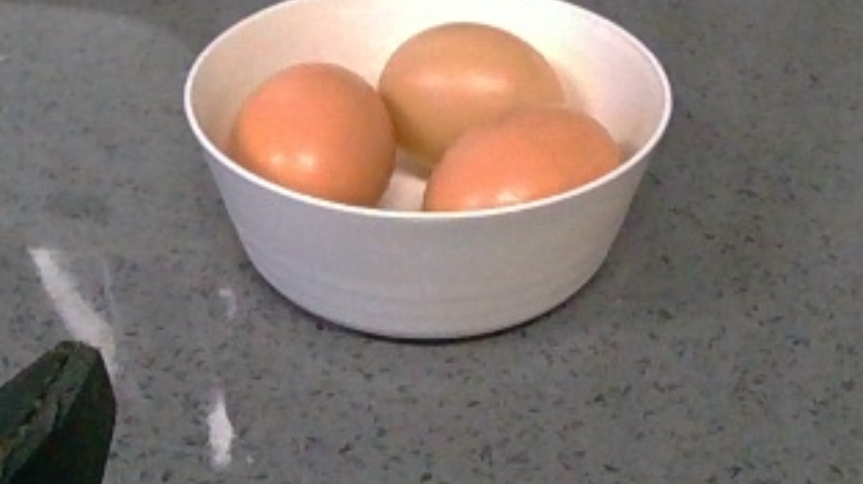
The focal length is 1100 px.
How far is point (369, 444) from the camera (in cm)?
23.1
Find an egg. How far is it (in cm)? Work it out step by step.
Pixel: (314, 130)
Opposite edges: (247, 99), (393, 161)
Span in the image = √((393 - 247)² + (161 - 99)²) = 159 px
Actual span ≈ 4.0 cm
Depth = focal length × actual span / span in the image = 1100 × 4.0 / 159 = 27.7 cm
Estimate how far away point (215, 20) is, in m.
0.411
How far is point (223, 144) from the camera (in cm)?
27.2
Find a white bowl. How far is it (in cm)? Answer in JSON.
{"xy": [399, 270], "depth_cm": 23.4}
